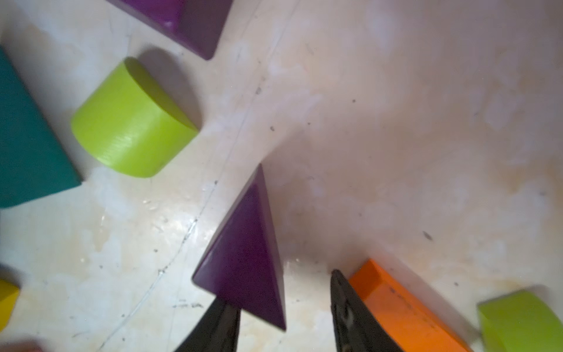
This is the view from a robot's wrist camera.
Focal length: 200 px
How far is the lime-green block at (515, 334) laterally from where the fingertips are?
right: 12 cm
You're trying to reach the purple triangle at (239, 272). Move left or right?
left
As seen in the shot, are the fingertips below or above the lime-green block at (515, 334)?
above
